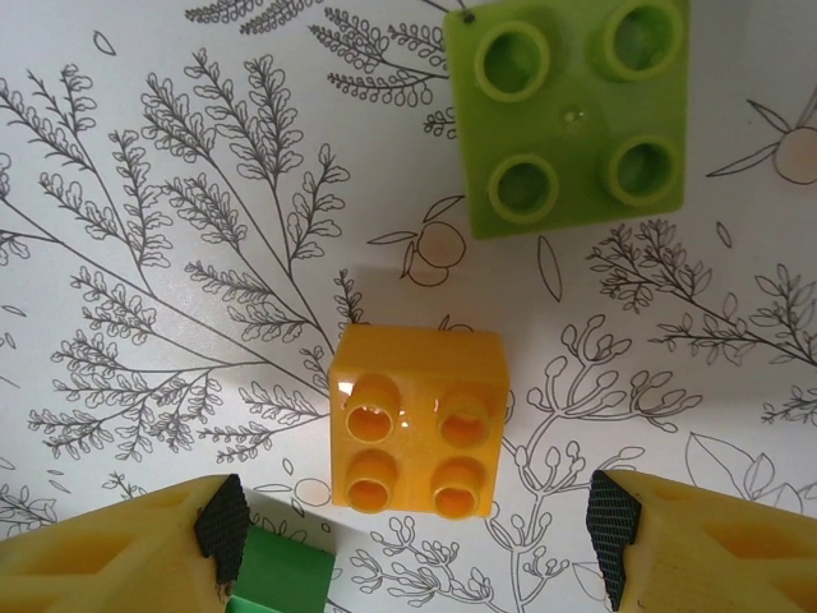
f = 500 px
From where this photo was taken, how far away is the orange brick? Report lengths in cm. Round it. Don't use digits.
Nine centimetres.

